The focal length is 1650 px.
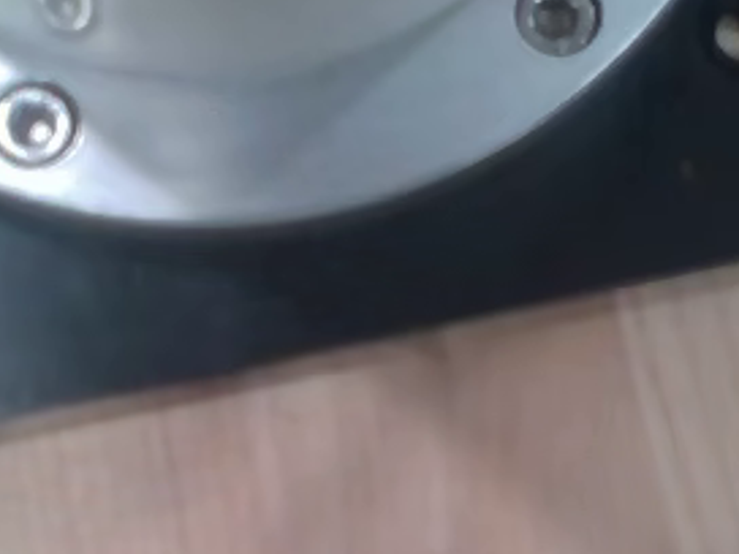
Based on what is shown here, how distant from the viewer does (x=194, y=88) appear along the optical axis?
0.17 metres

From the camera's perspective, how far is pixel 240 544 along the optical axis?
0.17 m

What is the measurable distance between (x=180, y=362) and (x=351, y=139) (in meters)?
0.03

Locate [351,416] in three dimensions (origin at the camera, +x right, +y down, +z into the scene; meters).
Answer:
(-0.002, 0.015, 0.176)

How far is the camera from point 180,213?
164 millimetres

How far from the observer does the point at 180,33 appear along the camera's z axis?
0.522 feet

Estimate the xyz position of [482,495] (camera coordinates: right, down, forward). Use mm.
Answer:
(12, 23, 175)

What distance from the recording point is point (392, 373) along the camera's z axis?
17.7cm

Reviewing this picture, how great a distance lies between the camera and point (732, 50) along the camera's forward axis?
17.9cm

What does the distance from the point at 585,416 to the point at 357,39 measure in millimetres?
47

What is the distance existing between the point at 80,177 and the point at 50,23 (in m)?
0.01

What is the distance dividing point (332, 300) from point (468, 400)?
18 millimetres

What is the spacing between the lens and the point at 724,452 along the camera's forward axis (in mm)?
175

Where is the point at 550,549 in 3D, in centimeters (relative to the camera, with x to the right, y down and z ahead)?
(1.9, 2.9, 17.4)

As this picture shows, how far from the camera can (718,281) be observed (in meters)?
0.18

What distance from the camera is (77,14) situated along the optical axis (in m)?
0.16

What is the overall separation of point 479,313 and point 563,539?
26 mm
